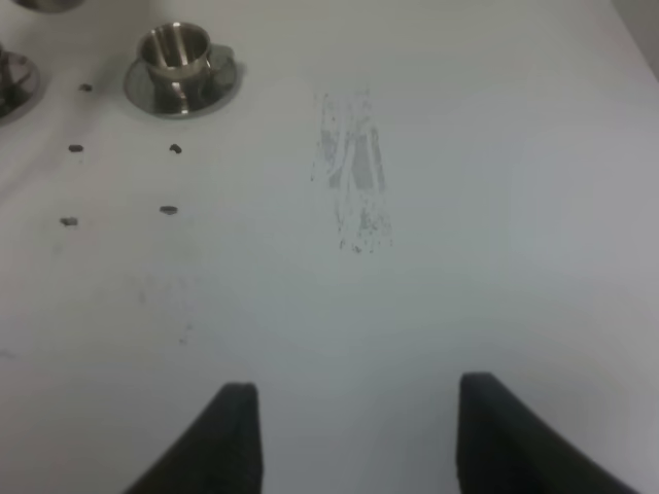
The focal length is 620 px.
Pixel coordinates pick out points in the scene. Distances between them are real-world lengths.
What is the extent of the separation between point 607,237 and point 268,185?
0.789ft

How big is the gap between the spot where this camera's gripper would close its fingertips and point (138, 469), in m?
0.27

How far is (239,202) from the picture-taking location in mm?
455

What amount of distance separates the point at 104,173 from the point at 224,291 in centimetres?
14.9

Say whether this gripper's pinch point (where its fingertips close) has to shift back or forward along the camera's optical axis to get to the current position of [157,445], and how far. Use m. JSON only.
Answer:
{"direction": "forward", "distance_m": 0.233}

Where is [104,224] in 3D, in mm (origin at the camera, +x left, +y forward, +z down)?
(160, 447, -19)

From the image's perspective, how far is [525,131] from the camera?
0.49 meters

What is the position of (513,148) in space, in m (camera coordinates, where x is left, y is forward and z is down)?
(-0.142, 0.476, -0.078)

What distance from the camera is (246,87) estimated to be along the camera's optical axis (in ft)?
1.73

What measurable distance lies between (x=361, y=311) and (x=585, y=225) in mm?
169

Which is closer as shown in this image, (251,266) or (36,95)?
(251,266)

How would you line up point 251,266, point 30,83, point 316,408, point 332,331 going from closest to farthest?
point 316,408 → point 332,331 → point 251,266 → point 30,83

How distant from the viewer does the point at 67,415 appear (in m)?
0.36

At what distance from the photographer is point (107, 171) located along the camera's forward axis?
0.48 m

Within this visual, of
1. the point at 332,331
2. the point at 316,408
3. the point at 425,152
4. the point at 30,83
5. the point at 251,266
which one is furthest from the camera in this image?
the point at 30,83

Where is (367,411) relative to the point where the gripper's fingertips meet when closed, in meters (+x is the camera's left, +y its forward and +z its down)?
(-0.018, 0.240, 0.062)

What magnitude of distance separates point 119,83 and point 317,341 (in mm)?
302

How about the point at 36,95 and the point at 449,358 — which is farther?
the point at 36,95

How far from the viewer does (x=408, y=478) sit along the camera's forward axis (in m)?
0.34

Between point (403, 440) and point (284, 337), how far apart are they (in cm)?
9.6

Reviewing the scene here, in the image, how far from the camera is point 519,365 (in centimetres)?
37.3

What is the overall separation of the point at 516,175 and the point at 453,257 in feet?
0.30

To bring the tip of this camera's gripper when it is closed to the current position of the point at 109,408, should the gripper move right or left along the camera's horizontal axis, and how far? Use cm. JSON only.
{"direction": "left", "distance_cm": 4.2}

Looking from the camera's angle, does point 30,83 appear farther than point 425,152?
Yes

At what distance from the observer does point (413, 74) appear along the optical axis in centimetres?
53.0

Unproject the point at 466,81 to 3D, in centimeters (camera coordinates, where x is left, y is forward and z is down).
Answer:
(-11.7, 52.2, -14.2)

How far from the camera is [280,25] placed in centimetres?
57.6
